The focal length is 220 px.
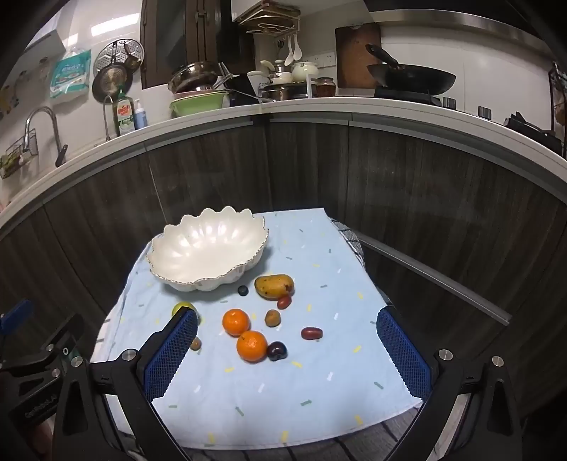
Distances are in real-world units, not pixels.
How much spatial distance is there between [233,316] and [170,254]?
27.0cm

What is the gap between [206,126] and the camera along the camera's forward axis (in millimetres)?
608

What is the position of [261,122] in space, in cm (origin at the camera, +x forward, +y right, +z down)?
(73.2, -9.3, -45.8)

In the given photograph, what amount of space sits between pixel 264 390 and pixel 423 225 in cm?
47.6

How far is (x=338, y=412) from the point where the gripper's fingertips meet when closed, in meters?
0.207

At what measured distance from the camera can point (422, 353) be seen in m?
0.064

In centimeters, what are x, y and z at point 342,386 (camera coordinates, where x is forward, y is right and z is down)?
(24.3, 7.5, 19.1)

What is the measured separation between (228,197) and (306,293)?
21.15 inches

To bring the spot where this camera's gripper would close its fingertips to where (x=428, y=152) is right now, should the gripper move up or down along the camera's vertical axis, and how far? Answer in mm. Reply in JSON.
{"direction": "up", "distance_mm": 231}

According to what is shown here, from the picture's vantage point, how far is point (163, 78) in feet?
2.574

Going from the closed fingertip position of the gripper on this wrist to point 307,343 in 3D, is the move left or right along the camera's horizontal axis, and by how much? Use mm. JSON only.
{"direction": "right", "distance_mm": 32}

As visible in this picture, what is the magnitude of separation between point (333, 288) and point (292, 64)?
1.302 metres

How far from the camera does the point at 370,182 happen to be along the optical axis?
0.520 m

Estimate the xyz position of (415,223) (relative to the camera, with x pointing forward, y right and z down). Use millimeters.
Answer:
(466, 315, -50)

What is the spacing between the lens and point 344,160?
55.3 cm

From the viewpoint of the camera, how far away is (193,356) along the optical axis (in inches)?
11.48

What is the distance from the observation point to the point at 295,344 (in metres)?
0.309

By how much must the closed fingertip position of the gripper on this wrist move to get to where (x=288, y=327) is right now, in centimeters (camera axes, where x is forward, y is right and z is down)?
(20.9, 0.3, 9.9)

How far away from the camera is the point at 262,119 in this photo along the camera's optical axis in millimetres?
725

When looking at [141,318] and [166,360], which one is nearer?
[166,360]

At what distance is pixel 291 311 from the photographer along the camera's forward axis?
36.3 cm

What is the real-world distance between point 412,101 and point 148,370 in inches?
29.55

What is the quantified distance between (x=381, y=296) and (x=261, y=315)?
216mm

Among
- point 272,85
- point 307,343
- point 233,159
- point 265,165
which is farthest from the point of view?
point 272,85

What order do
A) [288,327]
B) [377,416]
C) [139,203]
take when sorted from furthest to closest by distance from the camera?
[139,203] > [288,327] > [377,416]

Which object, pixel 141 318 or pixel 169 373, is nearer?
pixel 169 373

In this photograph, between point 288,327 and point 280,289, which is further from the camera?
point 280,289
